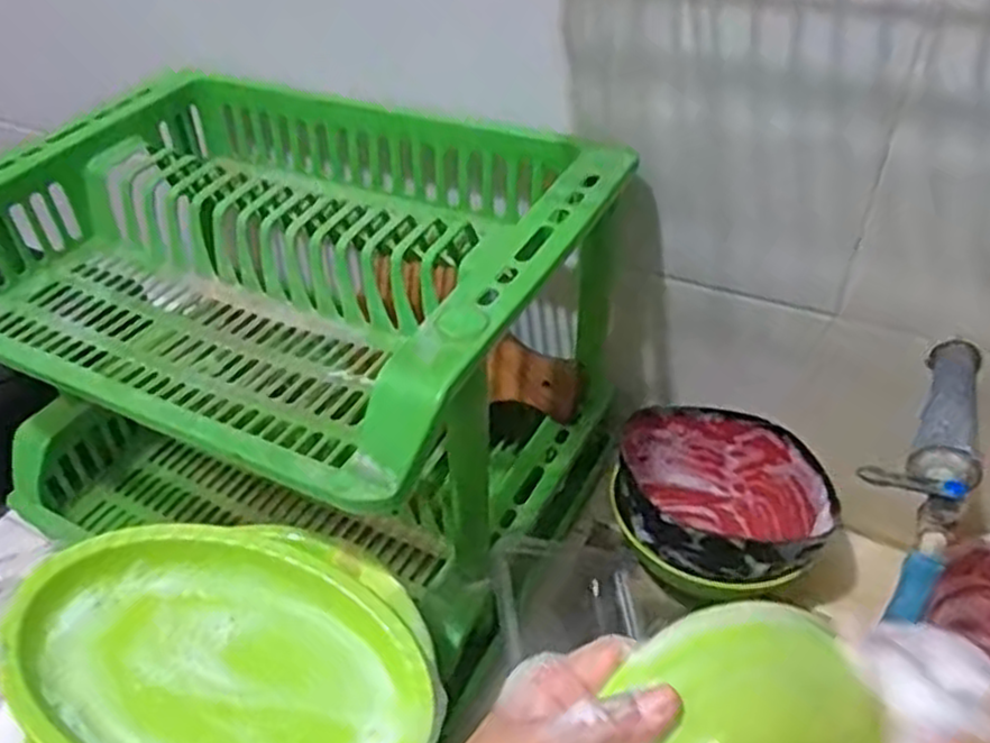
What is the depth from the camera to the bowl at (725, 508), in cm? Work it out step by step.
Opposite edges: (611, 496), (837, 496)
Actual span across the view ≈ 19.5 cm
Span in pixels = 837 − 611 = 226 px
Focal length ≈ 810 px
Distance from the camera = focal length × actual span / span in pixels = 810 × 19.5 / 226 = 69.9 cm
